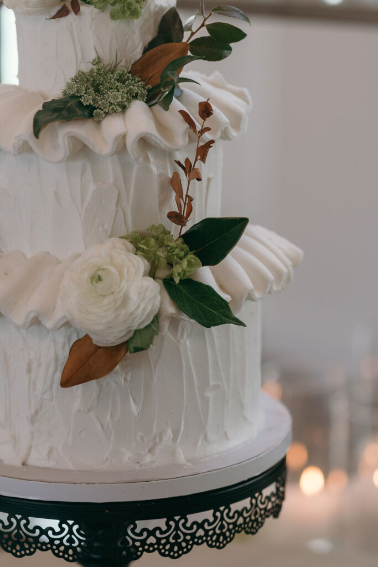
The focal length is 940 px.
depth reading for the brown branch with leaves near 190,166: 63.1cm
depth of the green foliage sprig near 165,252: 64.3cm
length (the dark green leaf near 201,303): 6.1cm
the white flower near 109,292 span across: 6.9cm
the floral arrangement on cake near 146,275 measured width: 10.7cm
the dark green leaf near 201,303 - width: 2.5cm
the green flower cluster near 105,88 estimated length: 5.5cm
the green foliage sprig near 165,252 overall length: 5.0cm
